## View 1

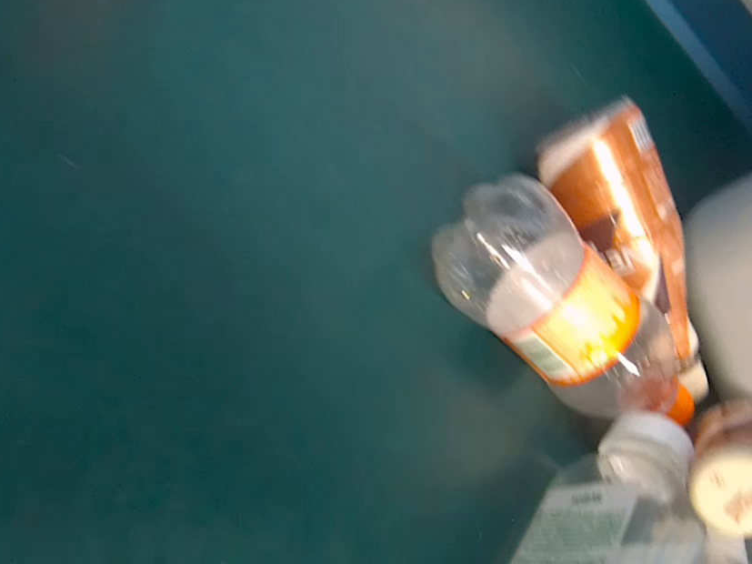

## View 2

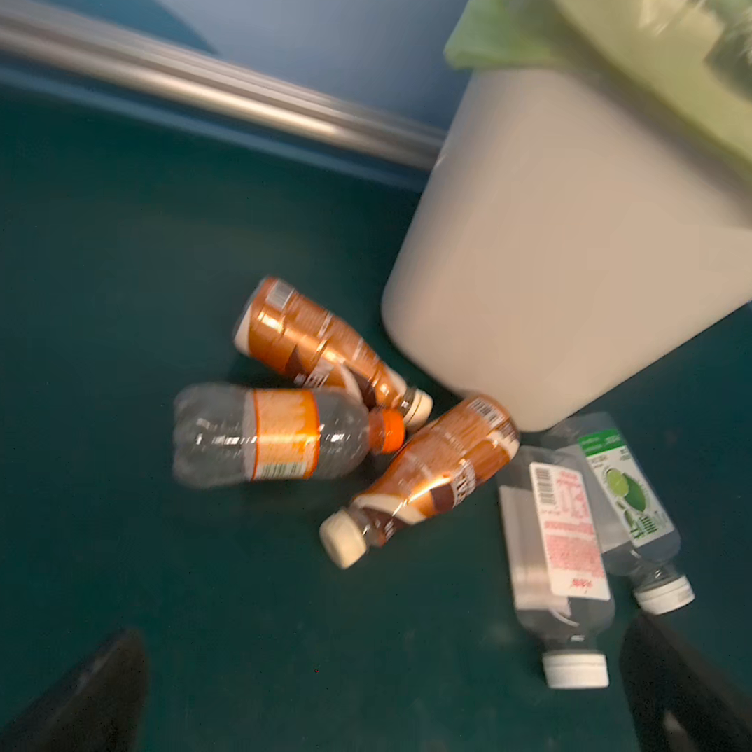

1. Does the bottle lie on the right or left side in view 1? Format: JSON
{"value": "right"}
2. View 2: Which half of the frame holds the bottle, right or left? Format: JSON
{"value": "left"}
